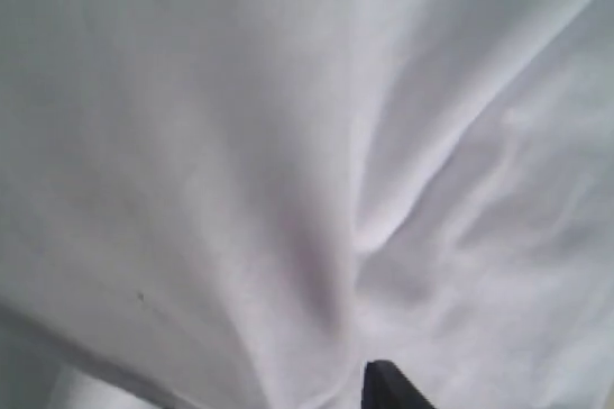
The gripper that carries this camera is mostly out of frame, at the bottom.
- offset from gripper axis to the white T-shirt located at (223, 205): 2.0 centimeters left; 3.4 centimeters up.
- the white T-shirt located at (223, 205) distance along gripper axis: 3.8 centimeters.
